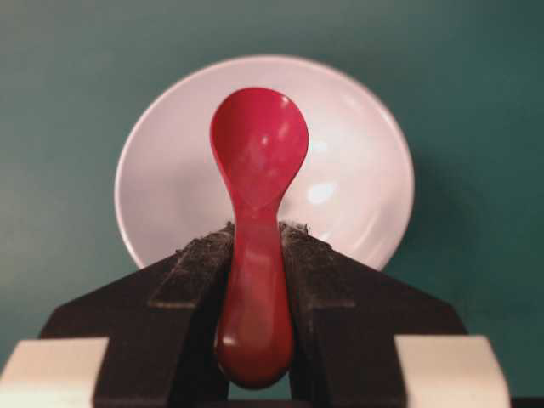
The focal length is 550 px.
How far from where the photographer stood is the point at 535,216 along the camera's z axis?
0.344 meters

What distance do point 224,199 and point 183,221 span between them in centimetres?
3.1

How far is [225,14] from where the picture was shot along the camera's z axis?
42.1 centimetres

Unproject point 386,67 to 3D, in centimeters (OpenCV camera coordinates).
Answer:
(8.4, -10.3, 39.5)

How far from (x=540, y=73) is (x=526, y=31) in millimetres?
39

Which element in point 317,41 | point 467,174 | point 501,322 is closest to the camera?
point 501,322

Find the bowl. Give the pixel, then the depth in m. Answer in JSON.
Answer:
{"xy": [357, 170], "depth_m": 0.322}

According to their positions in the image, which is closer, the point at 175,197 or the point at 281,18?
the point at 175,197

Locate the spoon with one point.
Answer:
(257, 170)

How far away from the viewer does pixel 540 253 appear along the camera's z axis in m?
0.334

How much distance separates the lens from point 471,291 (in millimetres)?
326

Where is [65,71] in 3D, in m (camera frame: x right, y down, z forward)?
(-0.149, -0.103, 0.405)

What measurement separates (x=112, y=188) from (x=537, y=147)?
281mm

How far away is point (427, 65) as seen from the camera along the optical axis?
39.4 centimetres

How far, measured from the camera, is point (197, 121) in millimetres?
333

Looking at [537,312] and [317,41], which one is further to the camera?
[317,41]

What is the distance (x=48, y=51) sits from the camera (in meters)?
0.413

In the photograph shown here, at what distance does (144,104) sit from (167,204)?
0.102m

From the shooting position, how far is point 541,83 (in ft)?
1.260
